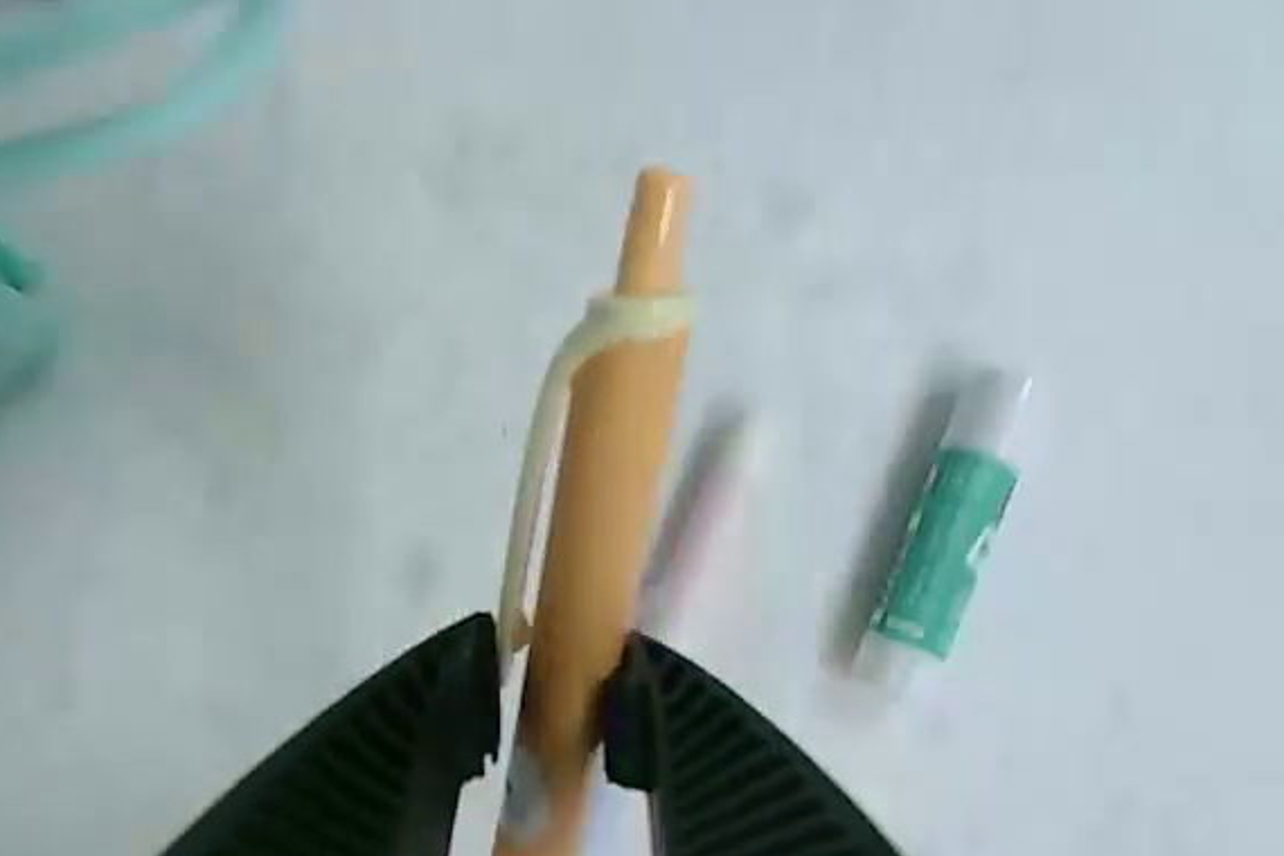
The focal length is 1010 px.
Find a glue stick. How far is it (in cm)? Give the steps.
Position in the image: (972, 478)
Edge pixels: (890, 685), (1012, 373)
Span in pixels = √((1012 − 890)² + (685 − 373)²) = 335 px
Physical span ≈ 7.9 cm
Distance from the camera = focal length × physical span ÷ span in pixels = 1010 × 7.9 ÷ 335 = 23.8 cm
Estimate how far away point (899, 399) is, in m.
0.245
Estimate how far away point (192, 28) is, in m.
0.225
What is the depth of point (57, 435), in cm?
22.7
